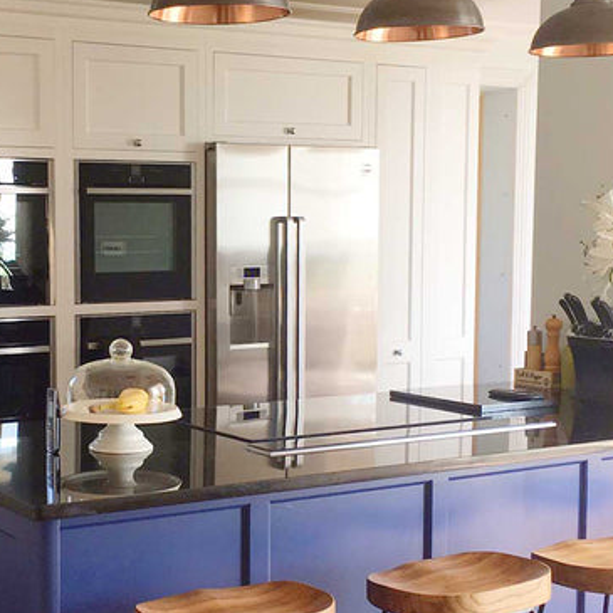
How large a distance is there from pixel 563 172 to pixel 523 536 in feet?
5.00

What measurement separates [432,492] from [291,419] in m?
0.53

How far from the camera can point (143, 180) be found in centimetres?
551

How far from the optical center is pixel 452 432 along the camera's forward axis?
3.44 m

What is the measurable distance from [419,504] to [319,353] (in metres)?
2.65

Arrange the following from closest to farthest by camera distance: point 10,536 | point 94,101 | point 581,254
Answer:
point 10,536 → point 581,254 → point 94,101

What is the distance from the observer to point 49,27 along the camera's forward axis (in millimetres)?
5250

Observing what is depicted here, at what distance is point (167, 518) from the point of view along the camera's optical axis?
113 inches

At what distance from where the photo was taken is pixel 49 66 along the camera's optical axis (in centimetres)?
527

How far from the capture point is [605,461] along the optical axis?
3.60m

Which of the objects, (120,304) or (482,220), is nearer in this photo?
(120,304)

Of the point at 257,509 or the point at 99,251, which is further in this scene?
the point at 99,251

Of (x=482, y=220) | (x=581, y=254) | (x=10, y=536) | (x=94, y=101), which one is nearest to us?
(x=10, y=536)

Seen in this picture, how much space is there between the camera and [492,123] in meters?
7.36

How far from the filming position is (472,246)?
651 cm

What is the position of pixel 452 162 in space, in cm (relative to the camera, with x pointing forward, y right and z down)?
(639, 71, -70)

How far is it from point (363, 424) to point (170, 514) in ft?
2.66

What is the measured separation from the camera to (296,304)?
5741 millimetres

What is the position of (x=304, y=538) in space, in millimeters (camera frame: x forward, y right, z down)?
(3087, -4, 547)

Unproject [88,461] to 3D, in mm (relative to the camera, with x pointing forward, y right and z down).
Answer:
(3054, -508, 360)

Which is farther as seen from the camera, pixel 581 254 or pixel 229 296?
pixel 229 296

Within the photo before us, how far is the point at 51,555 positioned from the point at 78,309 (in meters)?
2.80

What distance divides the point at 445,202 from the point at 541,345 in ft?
7.04
